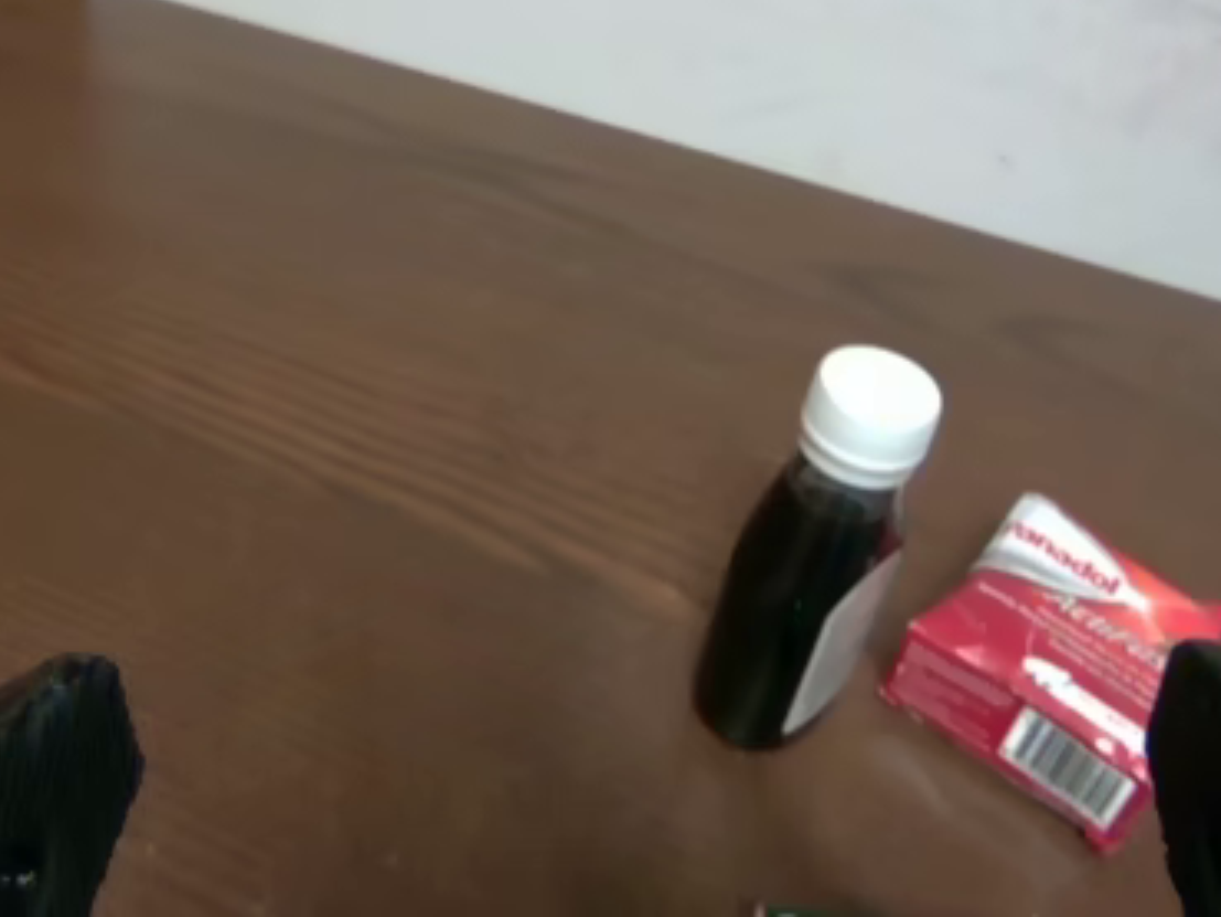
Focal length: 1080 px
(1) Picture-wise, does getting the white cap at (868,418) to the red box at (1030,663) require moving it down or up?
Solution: Down.
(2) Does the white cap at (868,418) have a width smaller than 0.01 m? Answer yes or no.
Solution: No.
